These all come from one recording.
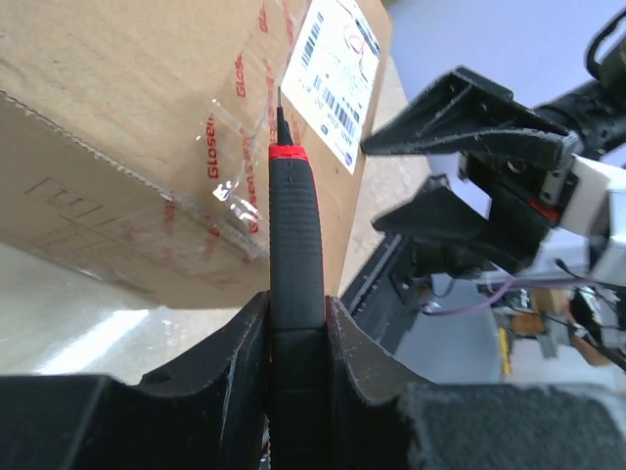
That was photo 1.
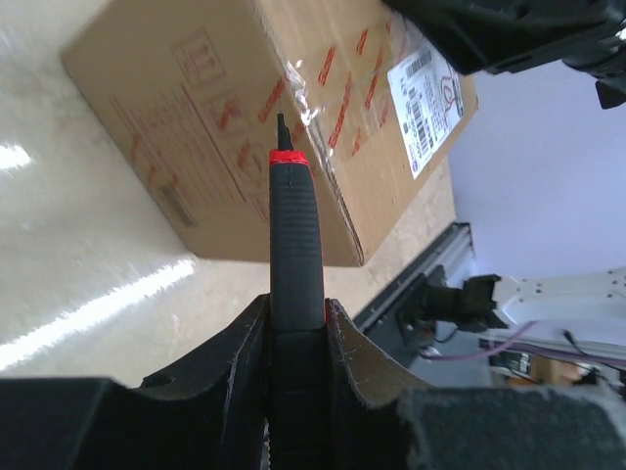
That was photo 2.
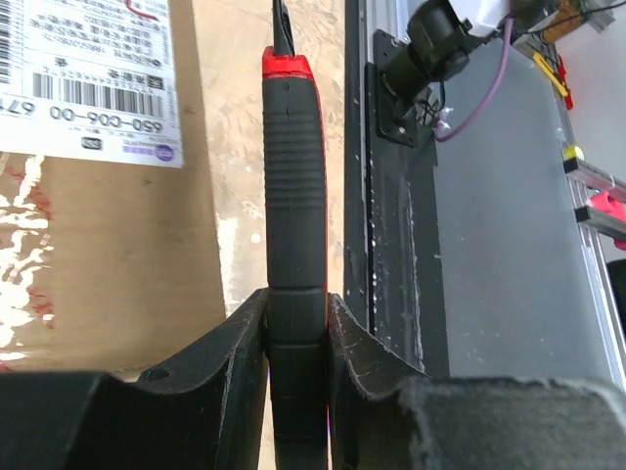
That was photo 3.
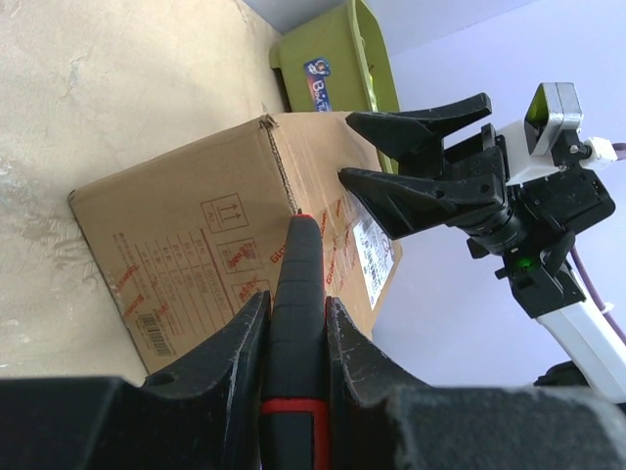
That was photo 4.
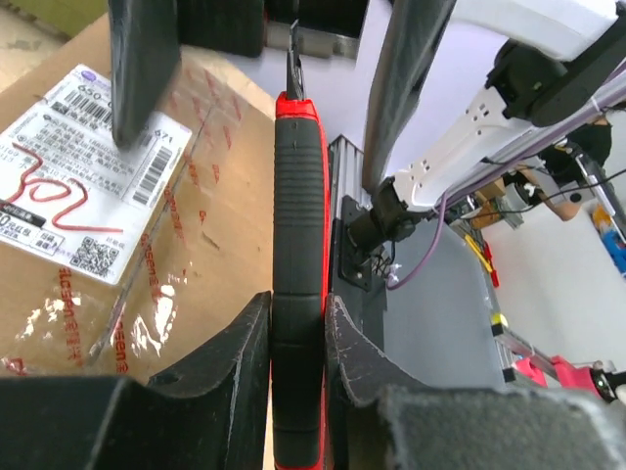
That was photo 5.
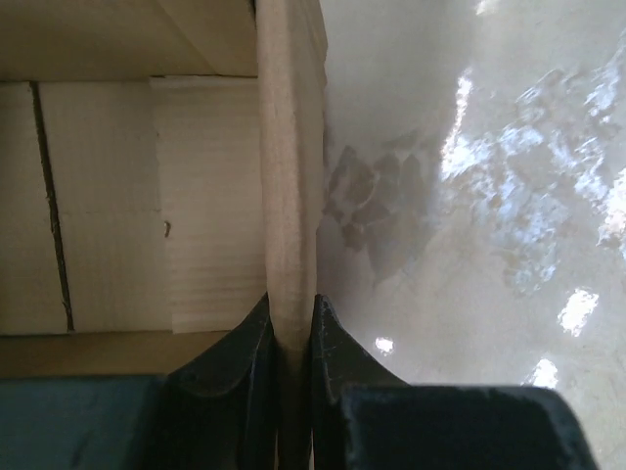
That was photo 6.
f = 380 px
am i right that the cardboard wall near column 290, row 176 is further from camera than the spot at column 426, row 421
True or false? true
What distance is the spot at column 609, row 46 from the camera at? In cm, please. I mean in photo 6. It's about 18.9 cm away.
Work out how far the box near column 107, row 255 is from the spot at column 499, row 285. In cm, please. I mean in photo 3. Approximately 55.2 cm.
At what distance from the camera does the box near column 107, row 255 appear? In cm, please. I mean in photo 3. It's 14.3 cm away.
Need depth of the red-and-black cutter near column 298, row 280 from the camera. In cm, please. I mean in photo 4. Depth: 13.6 cm.
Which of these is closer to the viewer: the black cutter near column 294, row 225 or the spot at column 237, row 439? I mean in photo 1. I'd say the spot at column 237, row 439.
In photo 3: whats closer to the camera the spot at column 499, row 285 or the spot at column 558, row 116 The spot at column 499, row 285 sits closer.
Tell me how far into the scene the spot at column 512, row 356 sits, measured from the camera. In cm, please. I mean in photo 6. Its depth is about 23.0 cm.
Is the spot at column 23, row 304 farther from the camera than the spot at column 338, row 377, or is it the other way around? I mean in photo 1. The spot at column 23, row 304.
